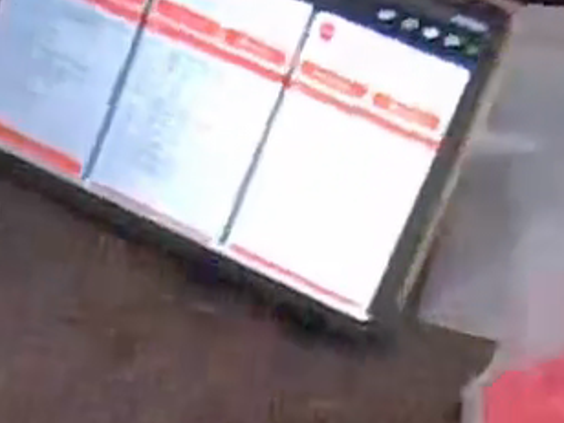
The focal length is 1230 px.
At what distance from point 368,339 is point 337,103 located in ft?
0.358

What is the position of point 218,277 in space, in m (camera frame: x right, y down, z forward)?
(-0.030, 0.032, 0.591)

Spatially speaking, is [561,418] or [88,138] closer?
[561,418]

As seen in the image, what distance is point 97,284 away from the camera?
60.2cm

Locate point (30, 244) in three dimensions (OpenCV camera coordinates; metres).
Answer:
(-0.126, 0.016, 0.609)

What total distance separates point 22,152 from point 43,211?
31 millimetres

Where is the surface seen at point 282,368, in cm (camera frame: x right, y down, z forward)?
(0.0, 7.3, 57.4)

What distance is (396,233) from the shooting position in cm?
56.1

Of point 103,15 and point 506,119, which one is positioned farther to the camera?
point 506,119

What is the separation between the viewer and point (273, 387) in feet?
1.880

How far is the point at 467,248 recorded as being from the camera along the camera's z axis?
2.086 ft

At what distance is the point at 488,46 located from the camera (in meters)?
0.540

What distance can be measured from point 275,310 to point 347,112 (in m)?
0.099

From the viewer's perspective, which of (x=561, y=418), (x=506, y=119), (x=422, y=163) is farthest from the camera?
(x=506, y=119)

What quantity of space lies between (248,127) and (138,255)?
8.6cm

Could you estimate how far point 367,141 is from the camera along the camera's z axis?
22.15 inches

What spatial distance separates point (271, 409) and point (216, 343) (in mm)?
41

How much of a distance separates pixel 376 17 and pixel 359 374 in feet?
0.533

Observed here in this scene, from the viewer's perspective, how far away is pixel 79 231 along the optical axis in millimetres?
610

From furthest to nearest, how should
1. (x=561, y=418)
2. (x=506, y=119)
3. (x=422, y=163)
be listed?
(x=506, y=119), (x=422, y=163), (x=561, y=418)

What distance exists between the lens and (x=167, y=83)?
586 millimetres

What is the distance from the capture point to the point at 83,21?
591 mm

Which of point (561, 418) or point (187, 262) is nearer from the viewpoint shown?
point (561, 418)
